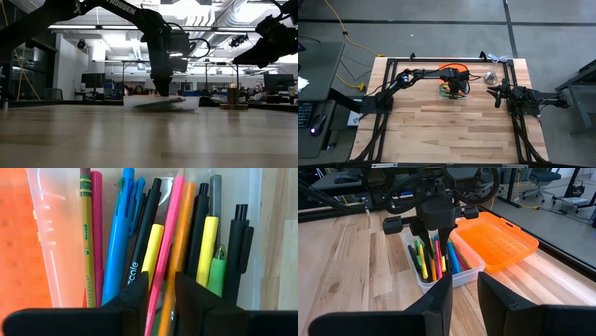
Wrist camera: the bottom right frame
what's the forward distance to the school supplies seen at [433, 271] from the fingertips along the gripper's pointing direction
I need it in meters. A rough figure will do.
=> 0.18 meters
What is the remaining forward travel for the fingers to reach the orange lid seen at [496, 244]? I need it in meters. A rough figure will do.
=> 0.27 meters
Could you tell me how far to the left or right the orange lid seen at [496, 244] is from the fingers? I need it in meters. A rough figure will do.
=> right: 0.11 meters
